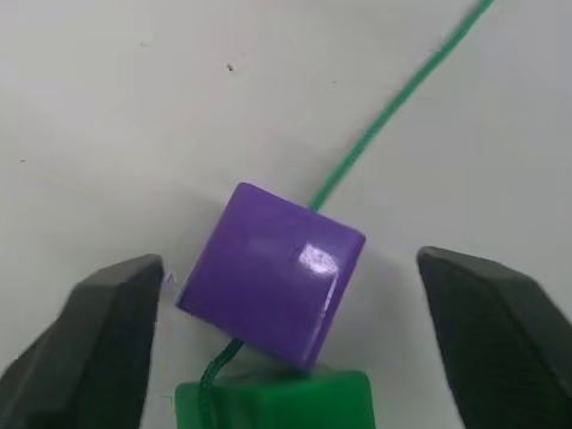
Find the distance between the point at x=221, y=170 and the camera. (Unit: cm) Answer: 12.2 cm
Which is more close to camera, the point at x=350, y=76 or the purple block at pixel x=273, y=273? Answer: the purple block at pixel x=273, y=273
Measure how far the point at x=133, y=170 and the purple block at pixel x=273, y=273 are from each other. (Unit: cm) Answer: 5.2 cm
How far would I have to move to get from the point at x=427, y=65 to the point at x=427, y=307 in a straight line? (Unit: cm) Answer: 6.3 cm
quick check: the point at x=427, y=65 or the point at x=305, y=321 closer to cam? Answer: the point at x=305, y=321
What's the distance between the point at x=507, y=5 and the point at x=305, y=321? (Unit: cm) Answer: 10.3 cm
